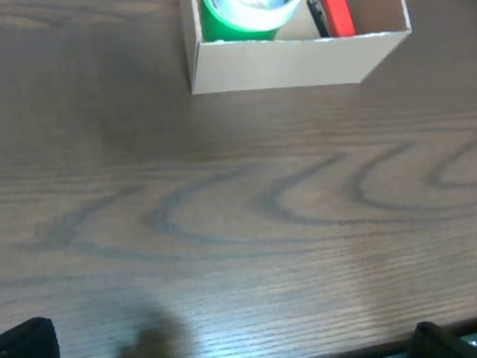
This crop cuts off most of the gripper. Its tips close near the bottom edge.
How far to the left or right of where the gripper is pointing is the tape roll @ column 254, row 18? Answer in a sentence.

Laterally, the tape roll @ column 254, row 18 lies away from the gripper tips by 2.0 cm to the right.

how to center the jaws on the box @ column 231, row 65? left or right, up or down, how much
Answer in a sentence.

Aligning the claw with the box @ column 231, row 65 in the gripper's own frame takes 0.0 cm to the right and 3.5 cm up.

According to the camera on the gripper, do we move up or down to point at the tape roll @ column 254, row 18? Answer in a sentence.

In my own camera frame, to point at the tape roll @ column 254, row 18 I have to go up.

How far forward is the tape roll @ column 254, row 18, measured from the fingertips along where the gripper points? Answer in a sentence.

Along the tool axis, the tape roll @ column 254, row 18 sits beyond the tool tip by 27.4 cm.

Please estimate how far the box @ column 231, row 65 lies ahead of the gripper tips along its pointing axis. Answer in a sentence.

To be level with the box @ column 231, row 65, the gripper must still advance 29.2 cm.

